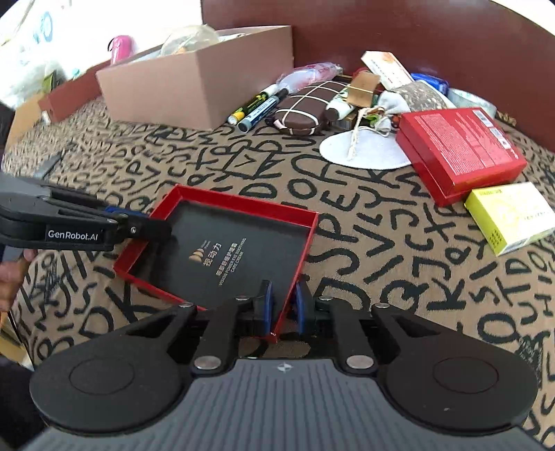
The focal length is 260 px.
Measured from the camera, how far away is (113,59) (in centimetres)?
55.0

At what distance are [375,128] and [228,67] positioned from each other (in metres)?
0.215

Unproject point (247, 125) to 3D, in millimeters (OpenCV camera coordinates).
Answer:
(-48, -128, 316)

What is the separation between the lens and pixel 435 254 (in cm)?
18.4

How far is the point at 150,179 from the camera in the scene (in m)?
0.270

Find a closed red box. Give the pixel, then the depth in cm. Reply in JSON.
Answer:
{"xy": [457, 150], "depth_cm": 20.9}

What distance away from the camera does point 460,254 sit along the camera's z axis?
18.0 cm

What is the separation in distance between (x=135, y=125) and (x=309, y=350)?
464 millimetres

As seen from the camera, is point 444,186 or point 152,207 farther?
point 152,207

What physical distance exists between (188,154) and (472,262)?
1.063 ft

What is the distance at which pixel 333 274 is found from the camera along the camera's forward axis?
0.181 meters

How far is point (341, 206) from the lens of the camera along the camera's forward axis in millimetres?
227

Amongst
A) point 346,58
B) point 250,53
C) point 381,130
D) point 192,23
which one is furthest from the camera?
point 192,23

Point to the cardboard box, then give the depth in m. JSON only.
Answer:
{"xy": [193, 83], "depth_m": 0.281}

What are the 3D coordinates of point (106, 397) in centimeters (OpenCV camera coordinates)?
(-3.8, 3.7, 3.6)

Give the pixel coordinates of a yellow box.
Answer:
[510,214]

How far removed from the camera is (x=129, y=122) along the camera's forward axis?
16.04 inches

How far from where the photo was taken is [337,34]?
0.380 metres

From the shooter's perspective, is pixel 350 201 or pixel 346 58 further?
pixel 346 58

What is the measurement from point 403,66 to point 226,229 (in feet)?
1.403
